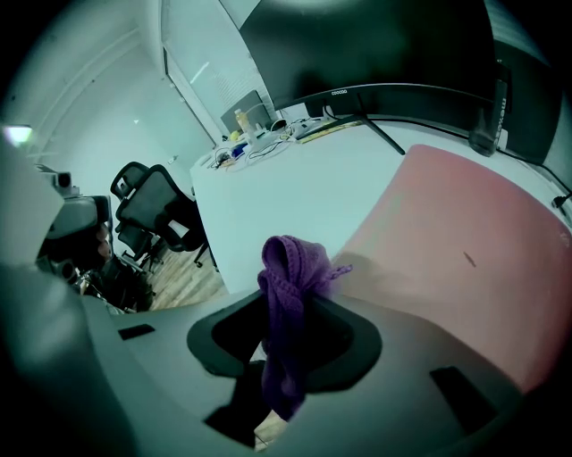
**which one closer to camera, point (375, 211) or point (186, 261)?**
point (375, 211)

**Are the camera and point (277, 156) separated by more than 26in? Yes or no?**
No

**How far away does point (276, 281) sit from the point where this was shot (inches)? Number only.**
3.2

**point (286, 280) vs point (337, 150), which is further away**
point (337, 150)

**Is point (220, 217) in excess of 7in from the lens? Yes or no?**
Yes

